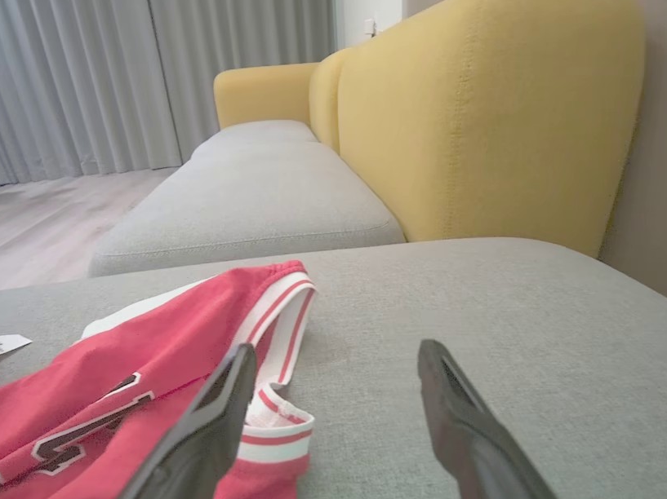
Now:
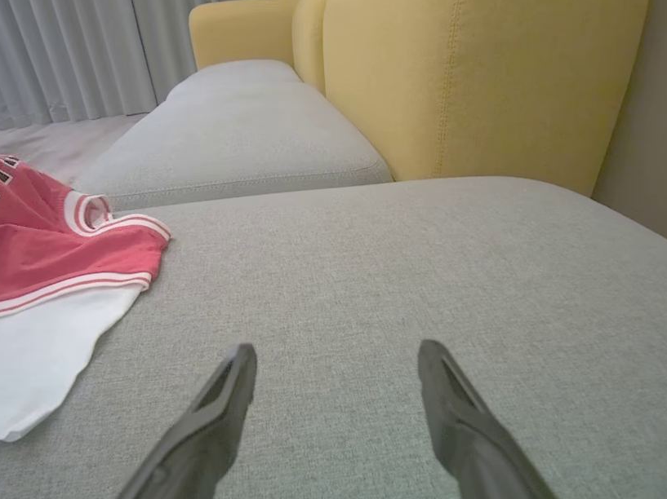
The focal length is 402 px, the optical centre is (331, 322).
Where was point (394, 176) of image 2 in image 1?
[406, 234]
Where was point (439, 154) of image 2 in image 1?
[448, 215]
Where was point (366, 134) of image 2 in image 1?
[379, 192]
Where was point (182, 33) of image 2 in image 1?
[207, 93]
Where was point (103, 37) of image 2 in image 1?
[134, 98]
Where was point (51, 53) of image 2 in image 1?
[85, 113]
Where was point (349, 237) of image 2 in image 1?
[362, 302]
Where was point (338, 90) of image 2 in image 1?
[352, 150]
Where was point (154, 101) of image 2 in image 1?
[179, 156]
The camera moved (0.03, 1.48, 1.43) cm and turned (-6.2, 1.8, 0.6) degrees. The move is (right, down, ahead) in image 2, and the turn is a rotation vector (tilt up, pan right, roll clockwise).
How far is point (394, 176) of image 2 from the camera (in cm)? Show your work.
Match in image 1: (406, 234)
Lens distortion: small
Corrected for the turn = (406, 234) rotated by (6.2, -1.8, -0.6) degrees = (394, 187)
Parallax in y = 187 - 176 = 11 px
Pixels from centre = 187 - 322 = -135 px
Depth = (focal length * move down - pixels from centre * move ahead) / parallax = (402 * 1.48 - (-135) * 1.43) / 11 = (594.96 - (-193.05)) / 11 = 788.01 / 11 = 71.6 cm
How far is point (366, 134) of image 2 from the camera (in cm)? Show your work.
Match in image 1: (379, 192)
Lens distortion: small
Corrected for the turn = (379, 192) rotated by (6.2, -1.8, -0.6) degrees = (366, 142)
Parallax in y = 142 - 134 = 8 px, too small to triangulate
Depth ≈ 87.7 cm
